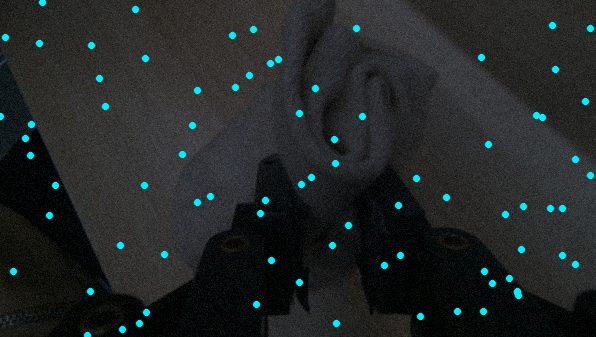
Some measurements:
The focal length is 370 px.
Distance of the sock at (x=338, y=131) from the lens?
80 mm
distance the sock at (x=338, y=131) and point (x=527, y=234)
87 mm
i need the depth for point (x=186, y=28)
179 mm
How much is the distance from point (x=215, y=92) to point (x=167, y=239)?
68 mm
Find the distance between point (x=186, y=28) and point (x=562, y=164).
168 mm
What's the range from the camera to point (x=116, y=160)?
173 mm
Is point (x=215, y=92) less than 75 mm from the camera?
No
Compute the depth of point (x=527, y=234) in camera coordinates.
126 mm
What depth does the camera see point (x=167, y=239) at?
157 mm
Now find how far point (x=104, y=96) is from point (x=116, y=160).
36 mm
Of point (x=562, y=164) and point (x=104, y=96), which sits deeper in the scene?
Point (x=104, y=96)
